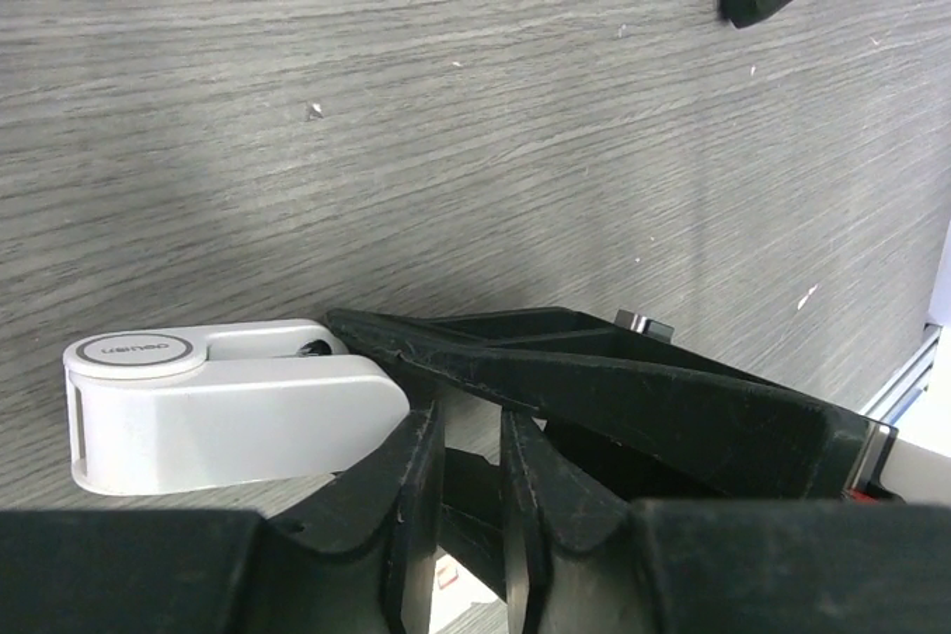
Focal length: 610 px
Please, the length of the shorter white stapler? approximately 6.5 cm
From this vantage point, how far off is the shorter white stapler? approximately 11.9 cm
